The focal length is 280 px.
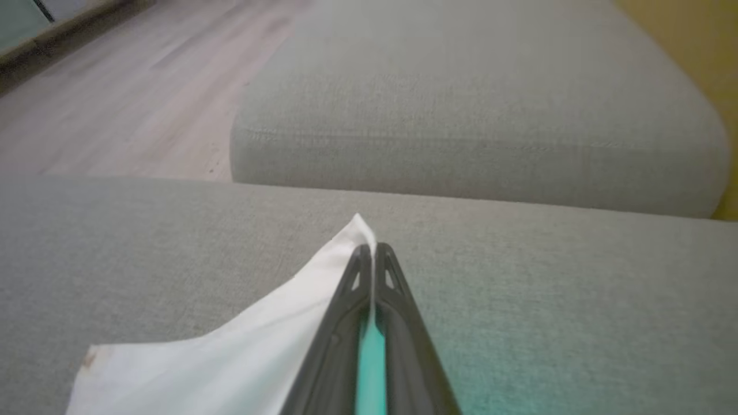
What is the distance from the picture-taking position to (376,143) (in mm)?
287

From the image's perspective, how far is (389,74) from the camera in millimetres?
320

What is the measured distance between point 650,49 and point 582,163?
240 millimetres

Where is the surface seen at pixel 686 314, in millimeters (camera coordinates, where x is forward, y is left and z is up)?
(117, -139, -36)

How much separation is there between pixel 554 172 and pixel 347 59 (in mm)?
274

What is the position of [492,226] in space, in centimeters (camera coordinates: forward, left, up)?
(16.3, -7.0, 0.2)

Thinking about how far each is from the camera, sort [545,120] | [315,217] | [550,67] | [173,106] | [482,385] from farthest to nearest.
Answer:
[173,106], [550,67], [545,120], [315,217], [482,385]

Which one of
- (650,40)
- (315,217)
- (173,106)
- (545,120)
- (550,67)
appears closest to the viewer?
(315,217)

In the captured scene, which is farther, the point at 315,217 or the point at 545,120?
the point at 545,120

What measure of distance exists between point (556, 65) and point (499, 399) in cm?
34.9

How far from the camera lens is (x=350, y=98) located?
1.008 ft

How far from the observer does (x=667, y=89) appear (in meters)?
0.28

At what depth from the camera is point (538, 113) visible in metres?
0.27

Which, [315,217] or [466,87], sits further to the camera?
[466,87]

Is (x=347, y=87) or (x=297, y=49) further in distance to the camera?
(x=297, y=49)

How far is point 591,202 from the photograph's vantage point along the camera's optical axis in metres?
0.27

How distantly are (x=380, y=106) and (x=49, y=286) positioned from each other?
28.7 centimetres

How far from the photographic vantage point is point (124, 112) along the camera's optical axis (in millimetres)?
1062

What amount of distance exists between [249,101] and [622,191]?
1.364 ft

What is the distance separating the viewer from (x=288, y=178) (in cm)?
31.4

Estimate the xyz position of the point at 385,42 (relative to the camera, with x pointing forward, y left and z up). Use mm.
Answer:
(370, -21, 247)

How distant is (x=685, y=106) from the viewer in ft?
0.86

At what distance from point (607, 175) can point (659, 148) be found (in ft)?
0.17
